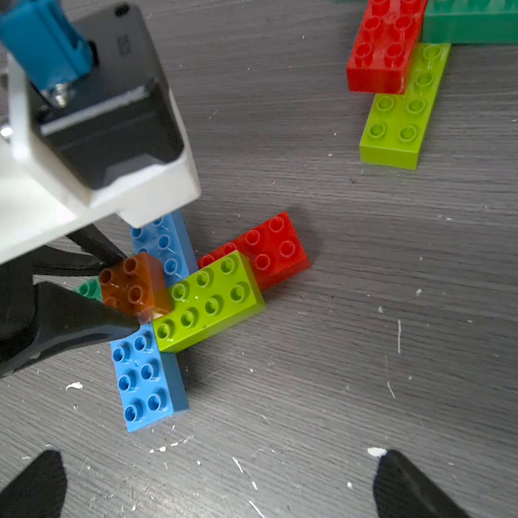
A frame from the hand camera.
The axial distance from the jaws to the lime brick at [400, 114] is 15.5 cm.
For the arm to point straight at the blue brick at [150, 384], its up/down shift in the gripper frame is 5.9 cm down.
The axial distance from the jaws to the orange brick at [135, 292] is 10.4 cm.
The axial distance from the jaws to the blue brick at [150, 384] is 8.7 cm.
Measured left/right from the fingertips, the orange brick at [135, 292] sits 5.0 cm left.
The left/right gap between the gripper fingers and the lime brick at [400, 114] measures 9.7 cm right.
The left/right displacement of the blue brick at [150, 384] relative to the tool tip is 4.3 cm left.
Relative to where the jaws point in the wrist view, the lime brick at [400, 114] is 6.6 cm up.
